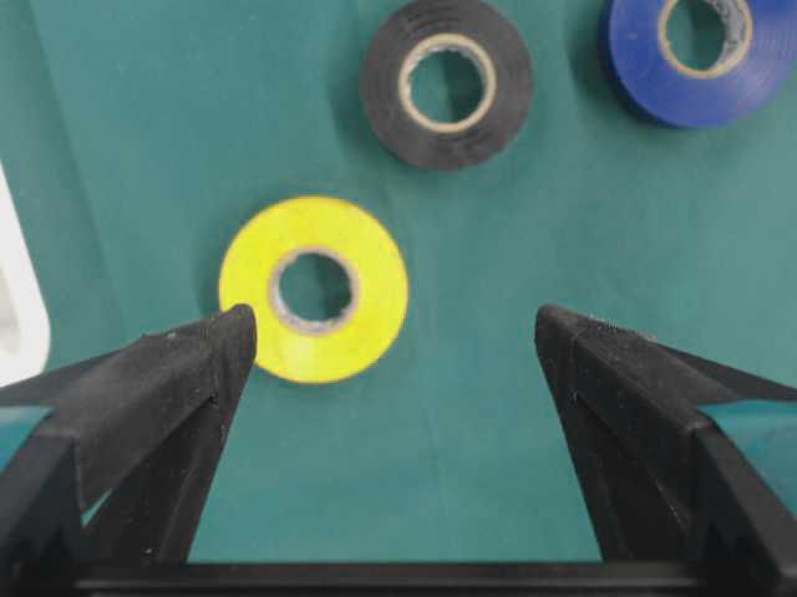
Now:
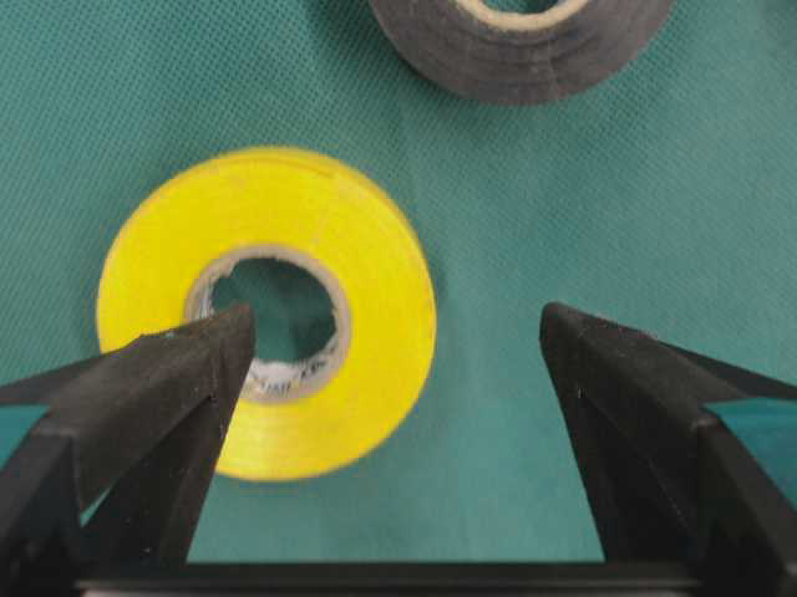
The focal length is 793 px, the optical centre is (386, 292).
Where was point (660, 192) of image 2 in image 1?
[533, 219]
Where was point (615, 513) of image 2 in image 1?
on the gripper
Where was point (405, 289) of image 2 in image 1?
[389, 270]
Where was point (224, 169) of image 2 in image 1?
[292, 206]
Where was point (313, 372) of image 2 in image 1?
[338, 318]
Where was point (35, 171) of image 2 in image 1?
[180, 211]
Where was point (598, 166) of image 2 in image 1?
[497, 205]
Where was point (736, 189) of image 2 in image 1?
[576, 217]
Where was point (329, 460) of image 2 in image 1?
[347, 371]
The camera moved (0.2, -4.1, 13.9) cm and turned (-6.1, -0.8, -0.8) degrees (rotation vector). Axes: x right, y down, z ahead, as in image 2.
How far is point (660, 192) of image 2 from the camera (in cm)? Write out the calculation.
In image 1: (533, 219)
Lens distortion: small
Without the rotation = (533, 219) rotated by (6.1, 0.8, 0.8) degrees = (548, 135)
Disparity in x = 548 − 660 = -112 px
Pixels from centre = 548 − 386 = 162 px
Depth = (focal length × move right − pixels from centre × move ahead) ÷ disparity = (793 × 0.2 − 162 × 13.9) ÷ (-112) = (158.6 − 2251.8) ÷ (-112) = -2093.2 ÷ (-112) = 18.7 cm
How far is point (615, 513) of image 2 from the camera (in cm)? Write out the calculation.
In image 1: it moves with the camera, so can't triangulate
Estimated depth ≈ 12.8 cm
